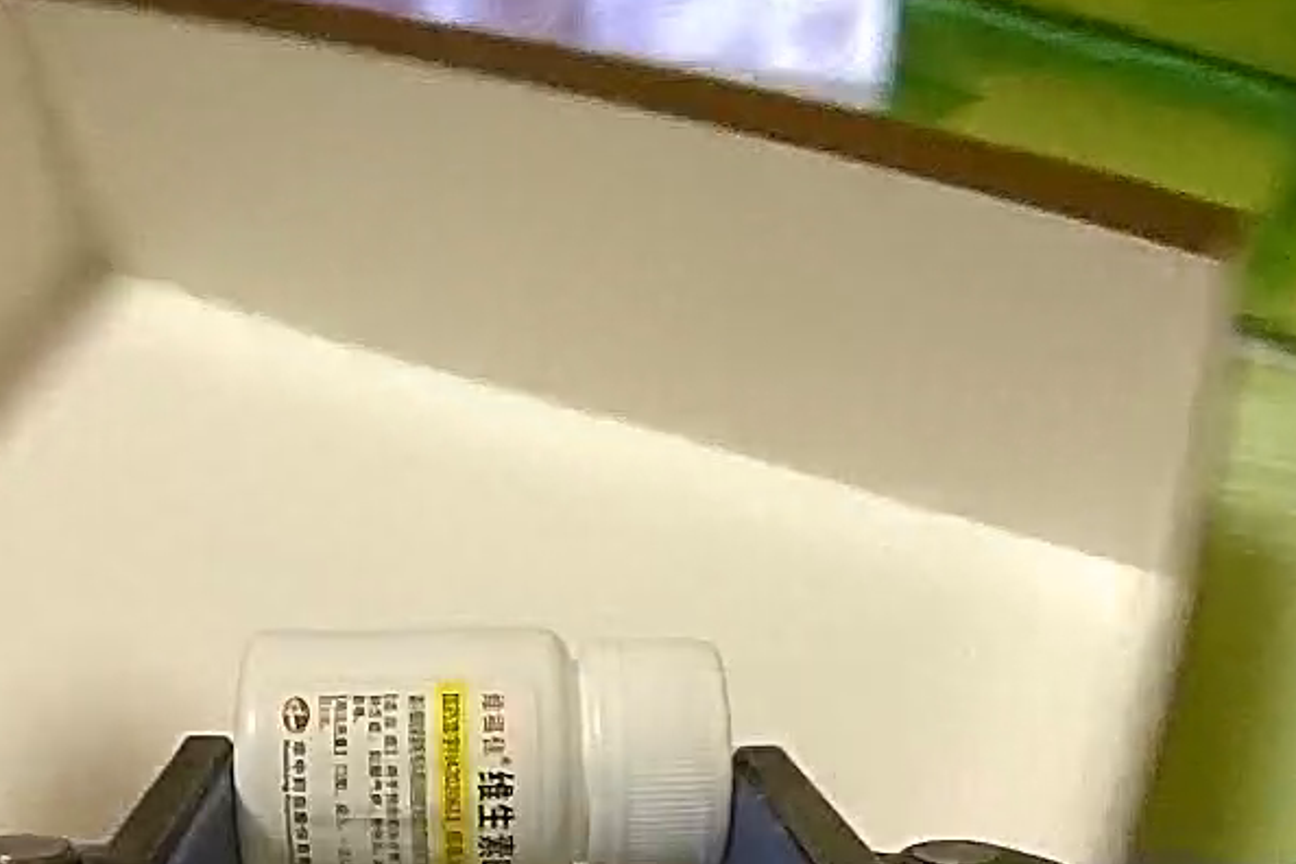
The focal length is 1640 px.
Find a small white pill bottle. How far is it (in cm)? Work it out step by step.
Location: (492, 756)
Edge pixels: (236, 763), (727, 763)
Size in the image = 727 - 236 = 491 px
Actual size ~ 4.1 cm
Distance from the camera = focal length * actual size / size in the image = 1640 * 4.1 / 491 = 13.7 cm
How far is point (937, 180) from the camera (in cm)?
34.6
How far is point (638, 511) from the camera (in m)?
0.423
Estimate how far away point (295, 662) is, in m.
0.139
